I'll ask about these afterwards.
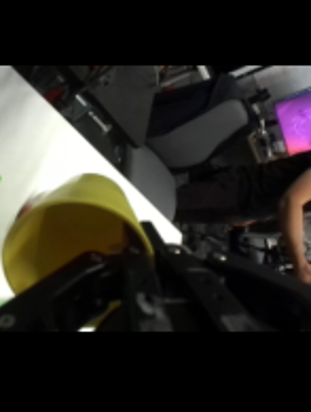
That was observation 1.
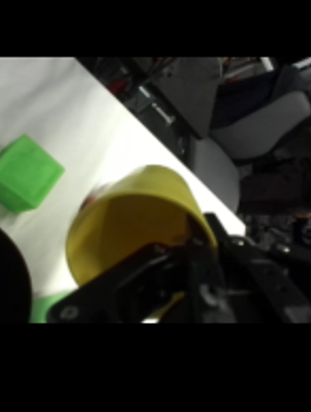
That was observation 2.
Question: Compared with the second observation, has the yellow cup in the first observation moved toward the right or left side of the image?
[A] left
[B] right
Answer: A

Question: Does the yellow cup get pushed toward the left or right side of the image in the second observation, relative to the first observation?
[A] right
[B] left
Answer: A

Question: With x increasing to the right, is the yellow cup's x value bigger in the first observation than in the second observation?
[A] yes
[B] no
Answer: B

